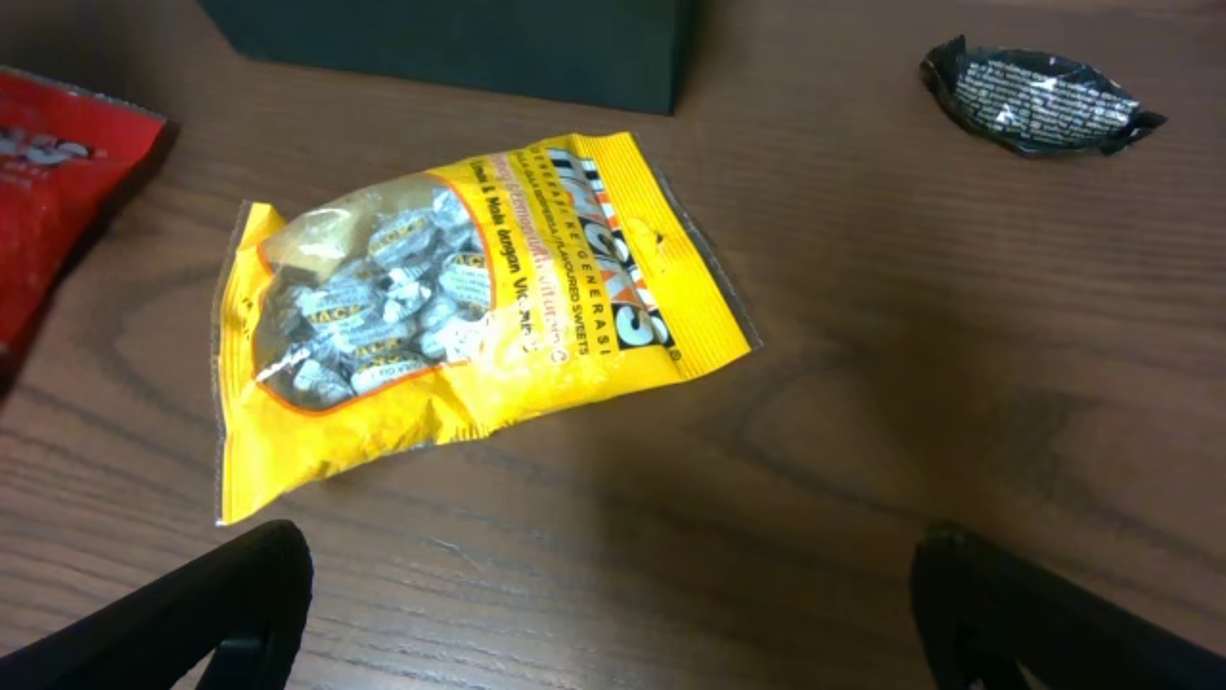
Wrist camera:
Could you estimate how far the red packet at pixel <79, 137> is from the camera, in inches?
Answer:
9.7in.
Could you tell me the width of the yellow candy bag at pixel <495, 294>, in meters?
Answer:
0.088m.
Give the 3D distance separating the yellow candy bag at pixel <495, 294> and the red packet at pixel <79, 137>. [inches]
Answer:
7.8in.
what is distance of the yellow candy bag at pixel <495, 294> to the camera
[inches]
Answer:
7.4in.
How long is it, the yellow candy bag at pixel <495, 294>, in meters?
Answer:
0.163m.
